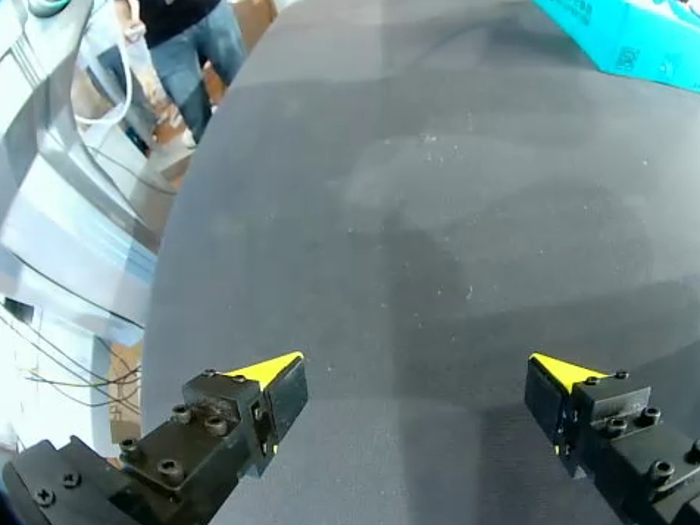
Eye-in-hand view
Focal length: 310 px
Question: If I'm looking through this camera, how far away is the spot at x=455, y=125? Round it. Don't use digits.
Answer: Twelve inches

Question: please estimate depth for the spot at x=494, y=487
Round it. Don't use digits.
Answer: Six inches

Question: How far away does the spot at x=511, y=77 sit from the point where this was shot? Round it. Don't use digits.
Answer: Thirteen inches

Question: Report the depth value at the spot at x=338, y=452. Round it. Don't use digits.
Answer: Eight inches

Question: Depth reading at the spot at x=525, y=453? Round it. Don't use digits.
Answer: Seven inches

Question: Looking at this photo, what's the depth of the spot at x=299, y=43? Round it. Don't use digits.
Answer: Twenty inches

